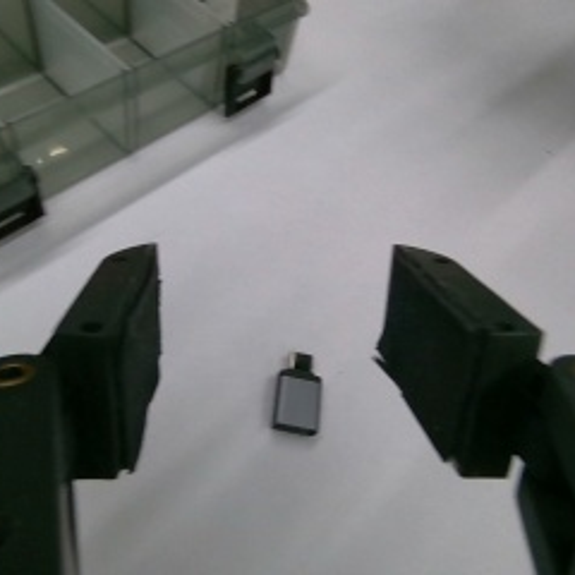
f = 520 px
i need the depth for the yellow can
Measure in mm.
yellow can not found

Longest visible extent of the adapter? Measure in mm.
26

